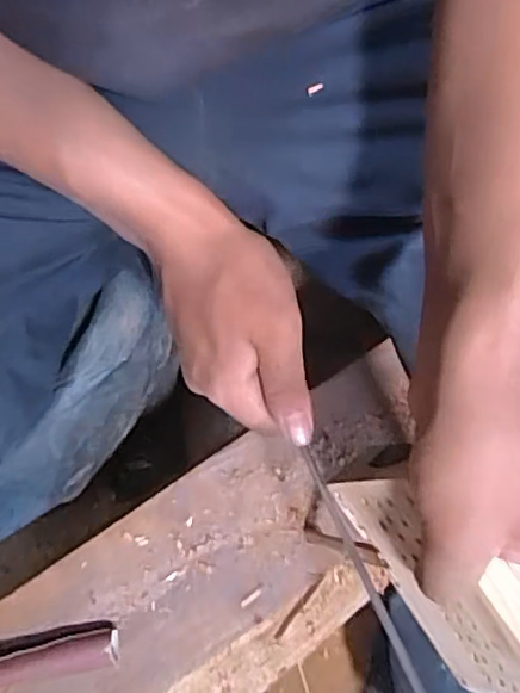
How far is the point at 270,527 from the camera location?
487 mm

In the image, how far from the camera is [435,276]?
30.1cm

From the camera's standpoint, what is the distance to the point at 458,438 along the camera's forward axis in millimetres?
273

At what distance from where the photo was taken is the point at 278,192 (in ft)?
1.281

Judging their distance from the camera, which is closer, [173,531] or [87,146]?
[87,146]

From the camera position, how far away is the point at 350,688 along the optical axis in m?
0.660

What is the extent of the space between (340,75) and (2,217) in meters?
0.213

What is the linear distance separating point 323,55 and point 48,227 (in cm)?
19.2

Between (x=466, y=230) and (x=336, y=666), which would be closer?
(x=466, y=230)

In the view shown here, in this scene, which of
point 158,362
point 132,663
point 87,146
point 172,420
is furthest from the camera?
point 172,420

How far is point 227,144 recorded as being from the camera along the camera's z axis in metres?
0.379

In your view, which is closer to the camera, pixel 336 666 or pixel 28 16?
pixel 28 16

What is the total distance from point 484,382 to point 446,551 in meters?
0.068

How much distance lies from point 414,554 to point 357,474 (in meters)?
0.044

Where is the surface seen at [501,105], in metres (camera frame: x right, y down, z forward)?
(0.099, -0.101, 0.280)

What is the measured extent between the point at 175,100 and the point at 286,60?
0.076 meters

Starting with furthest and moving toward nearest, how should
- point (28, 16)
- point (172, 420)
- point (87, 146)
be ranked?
point (172, 420) > point (87, 146) > point (28, 16)

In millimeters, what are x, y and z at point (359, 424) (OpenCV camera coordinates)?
(70, 54, 504)

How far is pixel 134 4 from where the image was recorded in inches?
10.82

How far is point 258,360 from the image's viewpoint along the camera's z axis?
34.0 centimetres

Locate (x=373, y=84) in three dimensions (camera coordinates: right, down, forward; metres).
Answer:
(0.067, -0.157, 0.394)

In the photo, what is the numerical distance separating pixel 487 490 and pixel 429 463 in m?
0.022

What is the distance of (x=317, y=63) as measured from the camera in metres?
0.391
